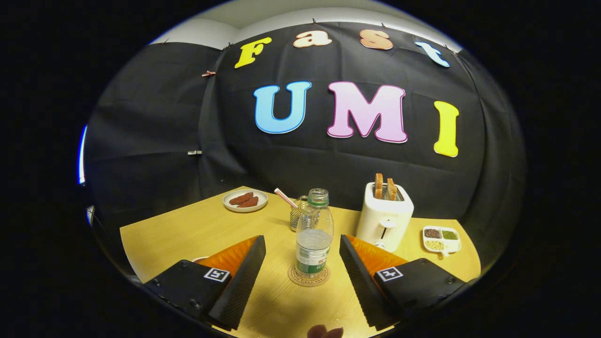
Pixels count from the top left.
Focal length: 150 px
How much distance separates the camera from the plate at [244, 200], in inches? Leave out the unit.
24.6
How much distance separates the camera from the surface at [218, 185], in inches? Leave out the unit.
38.6
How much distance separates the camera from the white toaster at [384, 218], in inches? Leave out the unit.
10.7
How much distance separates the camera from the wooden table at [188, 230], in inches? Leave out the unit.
14.4
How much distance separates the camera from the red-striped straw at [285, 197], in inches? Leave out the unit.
17.3
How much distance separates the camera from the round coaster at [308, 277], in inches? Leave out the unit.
9.1
